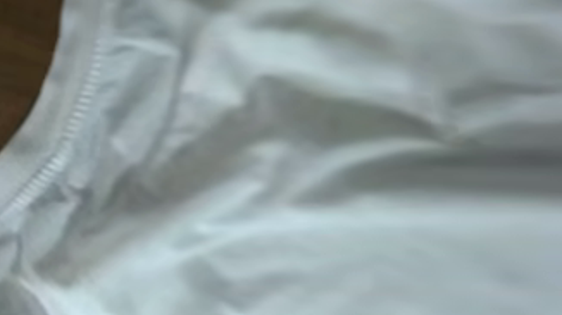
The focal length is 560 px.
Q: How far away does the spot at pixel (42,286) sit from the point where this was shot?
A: The camera is separated from the spot at pixel (42,286) by 22.9 centimetres.
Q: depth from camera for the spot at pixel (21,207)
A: By my estimate, the spot at pixel (21,207) is 22.2 centimetres from the camera.
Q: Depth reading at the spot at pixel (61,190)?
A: The z-distance from the camera to the spot at pixel (61,190) is 22.4 centimetres.
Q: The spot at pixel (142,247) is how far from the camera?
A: The spot at pixel (142,247) is at a depth of 23.4 centimetres.
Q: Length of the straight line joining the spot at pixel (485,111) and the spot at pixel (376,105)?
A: The Euclidean distance from the spot at pixel (485,111) to the spot at pixel (376,105) measures 4.7 centimetres.
